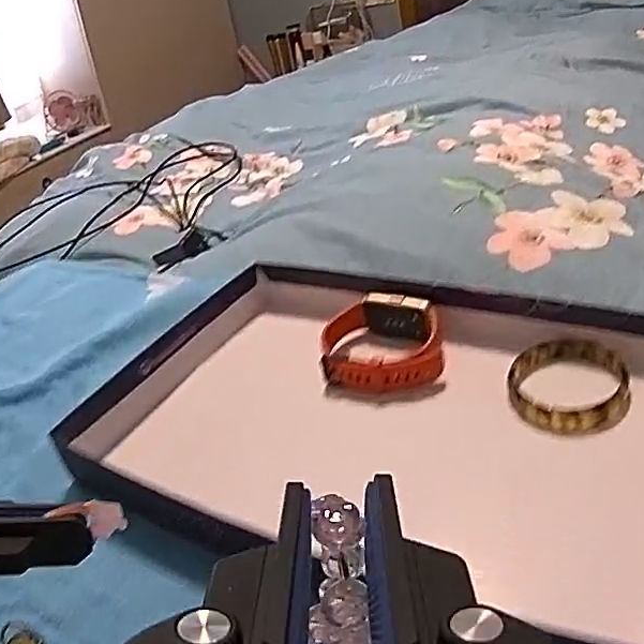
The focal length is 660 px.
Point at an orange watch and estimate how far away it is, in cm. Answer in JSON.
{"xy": [391, 316], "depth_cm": 37.4}
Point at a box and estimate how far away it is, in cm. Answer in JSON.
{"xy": [587, 538], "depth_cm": 24.1}
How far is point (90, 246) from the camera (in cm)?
87.7
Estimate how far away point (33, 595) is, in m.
0.264
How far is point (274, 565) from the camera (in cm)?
9.4
